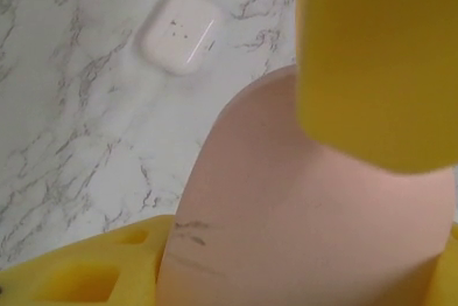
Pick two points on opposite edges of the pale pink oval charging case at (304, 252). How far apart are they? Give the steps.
Physical size ≈ 3.8 cm
Opposite edges: (182, 200), (419, 301)
Size in the image = √((419 - 182)² + (301 - 200)²) = 258 px
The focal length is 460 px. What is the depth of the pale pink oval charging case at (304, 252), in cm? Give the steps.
Depth = focal length × physical size / size in the image = 460 × 3.8 / 258 = 6.8 cm
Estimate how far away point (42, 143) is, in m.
0.313
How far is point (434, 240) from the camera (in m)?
0.066
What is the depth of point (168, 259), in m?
0.068
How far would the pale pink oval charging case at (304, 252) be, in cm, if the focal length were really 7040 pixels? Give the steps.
Depth = focal length × physical size / size in the image = 7040 × 3.8 / 258 = 103.7 cm
